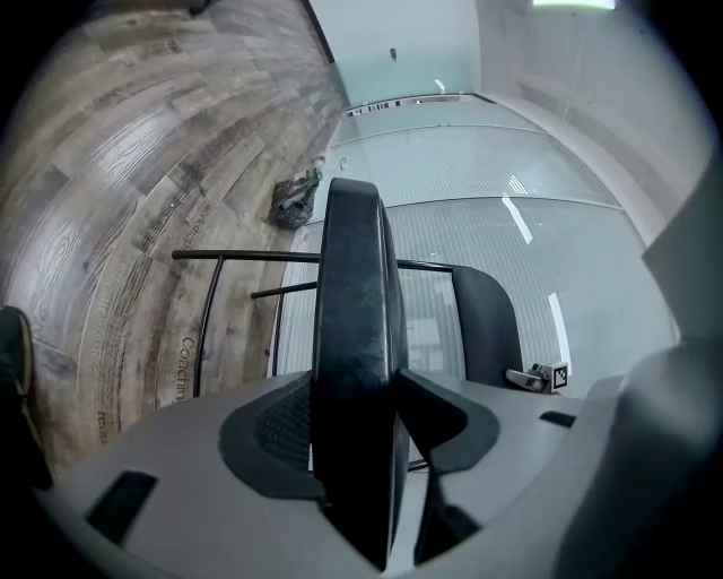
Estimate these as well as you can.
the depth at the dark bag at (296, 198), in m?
0.785
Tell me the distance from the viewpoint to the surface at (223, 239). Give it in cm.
49.4
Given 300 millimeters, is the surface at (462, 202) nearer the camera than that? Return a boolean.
false
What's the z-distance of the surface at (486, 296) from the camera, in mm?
386
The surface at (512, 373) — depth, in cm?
30.9
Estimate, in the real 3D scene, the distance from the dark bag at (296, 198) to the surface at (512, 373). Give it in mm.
1088
